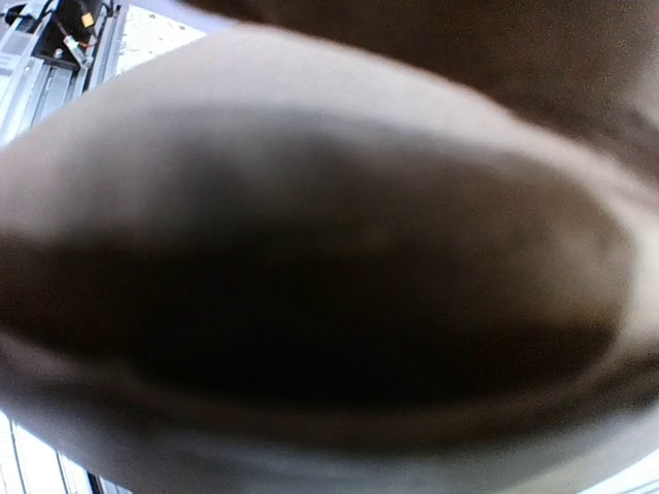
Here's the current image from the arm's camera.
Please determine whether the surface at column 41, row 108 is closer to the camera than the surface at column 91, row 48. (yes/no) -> Yes.
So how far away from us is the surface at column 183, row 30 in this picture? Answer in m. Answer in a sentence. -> The depth is 0.527 m.
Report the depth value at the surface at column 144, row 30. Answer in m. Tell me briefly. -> 0.446 m or so.
